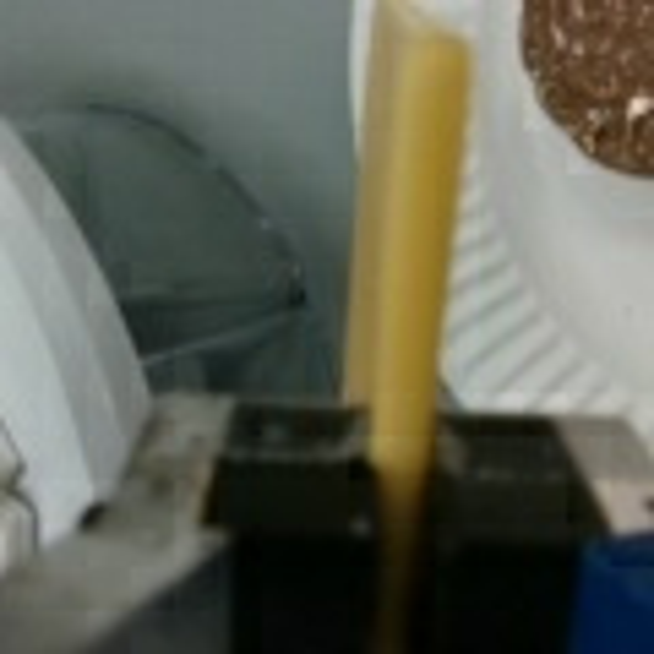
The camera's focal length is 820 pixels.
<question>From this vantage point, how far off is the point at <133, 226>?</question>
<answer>25.5 centimeters.</answer>
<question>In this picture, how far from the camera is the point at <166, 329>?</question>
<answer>23.7 centimeters.</answer>
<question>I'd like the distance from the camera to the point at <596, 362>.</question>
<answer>19.5 centimeters.</answer>
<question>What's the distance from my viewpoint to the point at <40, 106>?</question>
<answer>31.7 centimeters.</answer>
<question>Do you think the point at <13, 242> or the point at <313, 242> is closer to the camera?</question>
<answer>The point at <13, 242>.</answer>
